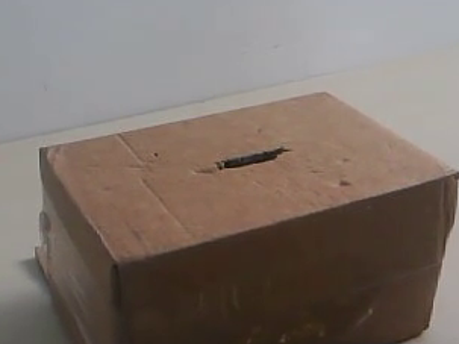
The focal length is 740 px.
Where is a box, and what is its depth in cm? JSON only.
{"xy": [274, 232], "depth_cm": 35.0}
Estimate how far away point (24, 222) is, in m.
0.548
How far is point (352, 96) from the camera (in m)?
0.756
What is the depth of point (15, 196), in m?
0.582
